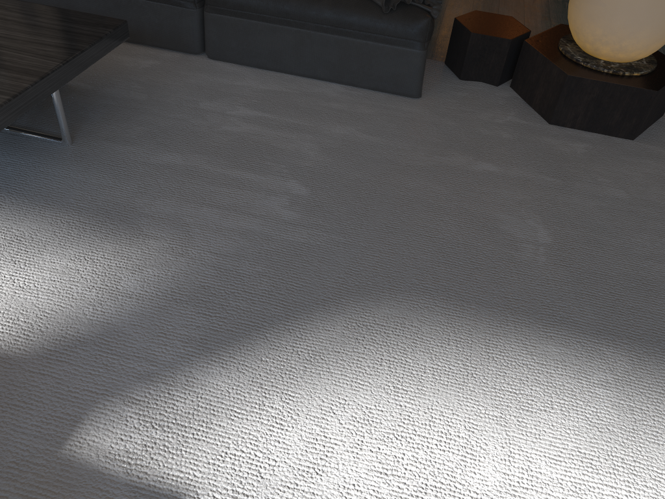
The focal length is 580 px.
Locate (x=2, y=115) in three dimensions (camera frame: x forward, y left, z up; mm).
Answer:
(1689, 967, 391)

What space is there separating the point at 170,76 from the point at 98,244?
1129 millimetres

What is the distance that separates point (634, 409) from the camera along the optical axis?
56.9 inches

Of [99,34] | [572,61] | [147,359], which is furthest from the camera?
[572,61]

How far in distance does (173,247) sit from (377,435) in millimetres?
838

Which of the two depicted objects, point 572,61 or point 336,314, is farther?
point 572,61

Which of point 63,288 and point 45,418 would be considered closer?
point 45,418

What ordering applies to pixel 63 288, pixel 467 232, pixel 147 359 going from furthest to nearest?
pixel 467 232
pixel 63 288
pixel 147 359

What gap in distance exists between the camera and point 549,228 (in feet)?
6.45

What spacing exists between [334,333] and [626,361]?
2.60 feet

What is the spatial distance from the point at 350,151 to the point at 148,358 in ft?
3.79

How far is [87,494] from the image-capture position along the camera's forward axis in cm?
118

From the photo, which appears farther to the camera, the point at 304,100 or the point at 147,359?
the point at 304,100

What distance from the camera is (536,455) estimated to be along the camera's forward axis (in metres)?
1.33

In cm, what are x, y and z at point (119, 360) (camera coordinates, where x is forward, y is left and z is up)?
(142, 53, -27)

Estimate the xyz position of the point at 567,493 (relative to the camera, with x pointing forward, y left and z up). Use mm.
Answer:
(1267, -518, -536)

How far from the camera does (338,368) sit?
1464 mm

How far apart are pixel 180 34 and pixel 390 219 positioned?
4.87 feet

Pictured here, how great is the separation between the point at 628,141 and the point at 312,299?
169 centimetres

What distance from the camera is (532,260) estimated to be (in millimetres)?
1835

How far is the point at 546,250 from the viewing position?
6.16ft

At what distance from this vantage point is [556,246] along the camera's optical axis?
6.22ft

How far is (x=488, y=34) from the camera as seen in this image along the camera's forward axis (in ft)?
8.65
